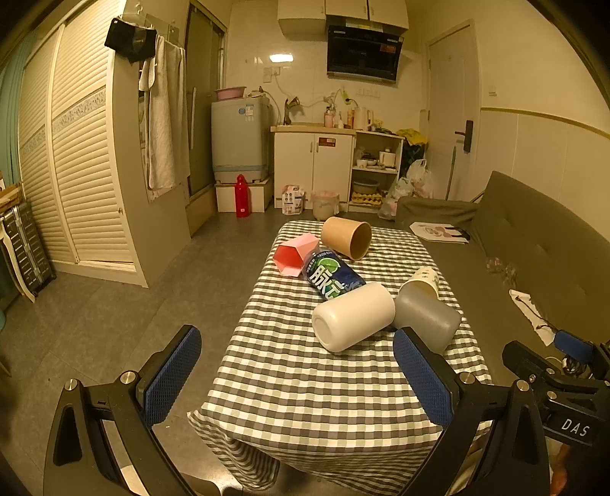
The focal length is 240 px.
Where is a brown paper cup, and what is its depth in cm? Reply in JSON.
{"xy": [348, 236], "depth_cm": 46.8}
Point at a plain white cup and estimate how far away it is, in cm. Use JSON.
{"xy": [350, 317], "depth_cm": 28.0}
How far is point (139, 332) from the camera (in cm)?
88.7
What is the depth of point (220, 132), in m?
1.764
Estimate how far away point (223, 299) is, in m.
1.128
